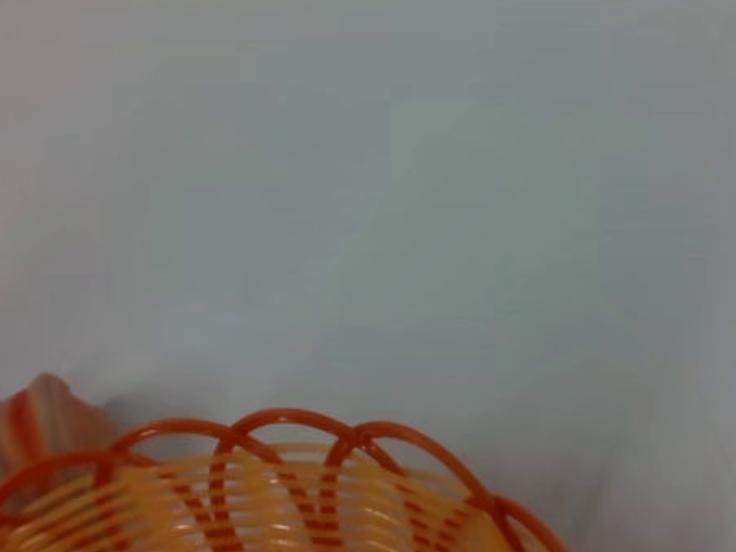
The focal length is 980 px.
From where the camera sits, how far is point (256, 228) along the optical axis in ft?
1.160

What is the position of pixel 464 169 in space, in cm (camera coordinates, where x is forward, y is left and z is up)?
(32.6, -3.2, 3.5)

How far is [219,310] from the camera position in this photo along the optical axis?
1.100ft

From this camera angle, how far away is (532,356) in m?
0.270

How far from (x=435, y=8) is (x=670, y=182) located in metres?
0.143

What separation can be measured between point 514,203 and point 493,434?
0.081m

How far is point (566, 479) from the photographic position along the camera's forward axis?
0.244 meters

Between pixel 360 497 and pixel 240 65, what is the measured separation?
9.36 inches

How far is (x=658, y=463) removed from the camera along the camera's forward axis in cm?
23.6

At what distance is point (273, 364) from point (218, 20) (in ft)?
0.686

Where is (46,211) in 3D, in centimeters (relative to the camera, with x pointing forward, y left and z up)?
(41.8, 13.5, 2.7)

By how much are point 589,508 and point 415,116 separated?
0.167 meters

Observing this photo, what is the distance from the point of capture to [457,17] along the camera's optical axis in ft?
1.241

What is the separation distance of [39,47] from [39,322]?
0.200m

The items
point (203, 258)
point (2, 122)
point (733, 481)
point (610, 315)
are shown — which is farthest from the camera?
point (2, 122)

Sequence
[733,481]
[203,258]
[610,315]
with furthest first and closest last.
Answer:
1. [203,258]
2. [610,315]
3. [733,481]

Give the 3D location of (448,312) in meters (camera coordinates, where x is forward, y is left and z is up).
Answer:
(0.292, -0.024, -0.011)

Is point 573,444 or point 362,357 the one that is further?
point 362,357

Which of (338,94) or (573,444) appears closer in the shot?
(573,444)

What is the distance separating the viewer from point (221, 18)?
455mm

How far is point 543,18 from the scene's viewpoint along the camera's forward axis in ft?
1.165

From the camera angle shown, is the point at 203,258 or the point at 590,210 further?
the point at 203,258

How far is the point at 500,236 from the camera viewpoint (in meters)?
0.301
